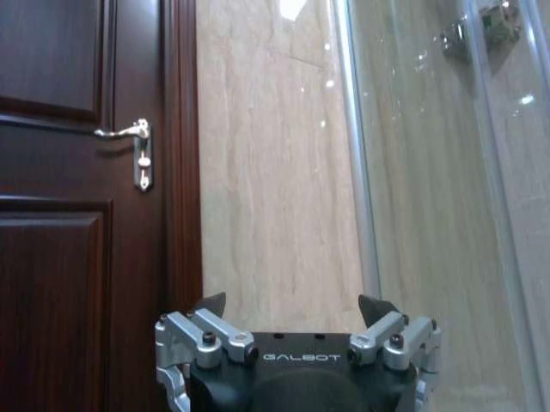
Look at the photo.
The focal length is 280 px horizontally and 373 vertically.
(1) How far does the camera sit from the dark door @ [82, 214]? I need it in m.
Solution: 0.632 m
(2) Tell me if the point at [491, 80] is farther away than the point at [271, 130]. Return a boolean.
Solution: false
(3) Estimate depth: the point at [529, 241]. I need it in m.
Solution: 0.525 m
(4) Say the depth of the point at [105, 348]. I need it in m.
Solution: 0.610 m
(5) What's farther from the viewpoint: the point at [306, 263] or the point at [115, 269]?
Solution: the point at [306, 263]
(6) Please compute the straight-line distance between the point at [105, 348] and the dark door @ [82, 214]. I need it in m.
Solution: 0.231 m
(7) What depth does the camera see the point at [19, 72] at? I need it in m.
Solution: 0.629 m
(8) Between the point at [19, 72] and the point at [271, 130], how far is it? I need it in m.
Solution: 0.587 m
